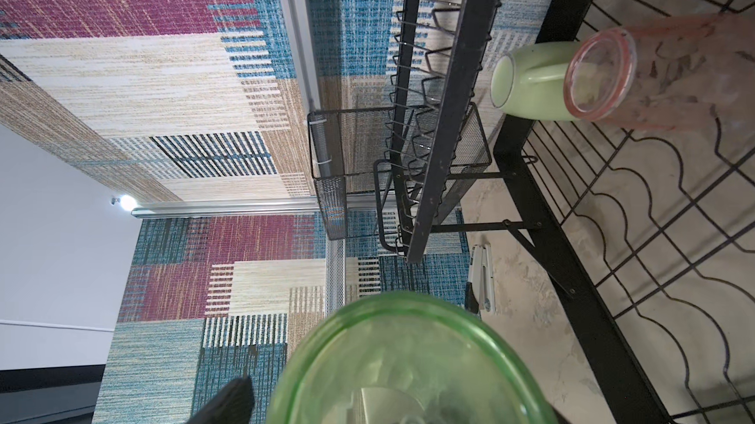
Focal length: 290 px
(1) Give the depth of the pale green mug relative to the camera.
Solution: approx. 12.7 inches
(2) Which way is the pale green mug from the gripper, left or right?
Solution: right
